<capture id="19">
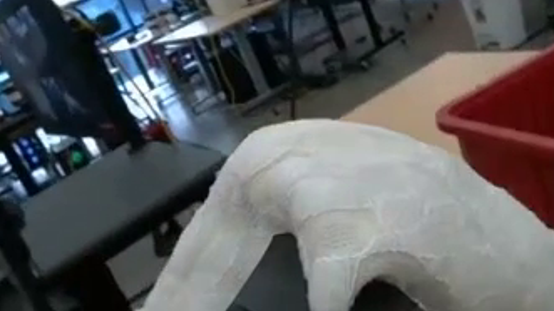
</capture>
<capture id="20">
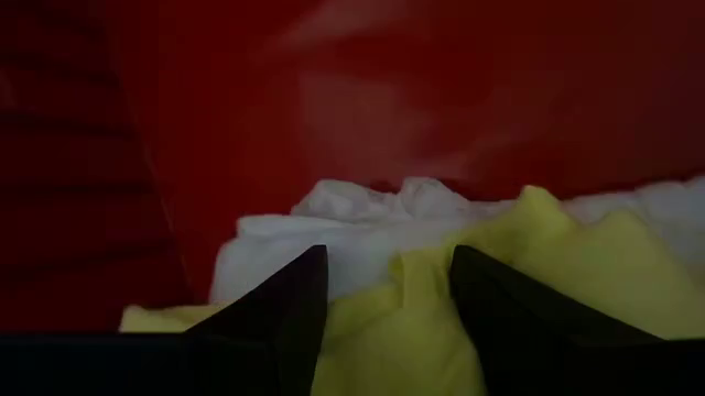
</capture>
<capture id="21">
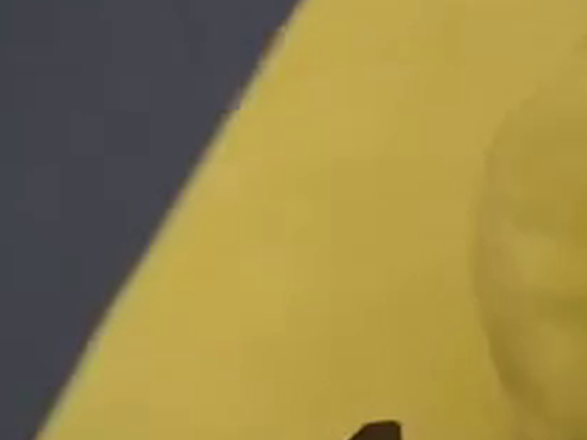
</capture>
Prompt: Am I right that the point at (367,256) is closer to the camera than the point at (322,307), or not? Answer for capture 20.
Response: no

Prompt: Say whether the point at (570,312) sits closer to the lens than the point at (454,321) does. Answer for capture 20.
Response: yes

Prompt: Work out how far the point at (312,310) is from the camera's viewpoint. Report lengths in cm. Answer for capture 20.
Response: 8.4 centimetres

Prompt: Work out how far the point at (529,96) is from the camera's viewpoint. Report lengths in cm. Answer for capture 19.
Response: 75.8 centimetres

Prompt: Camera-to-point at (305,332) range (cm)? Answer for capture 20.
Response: 7.9 centimetres

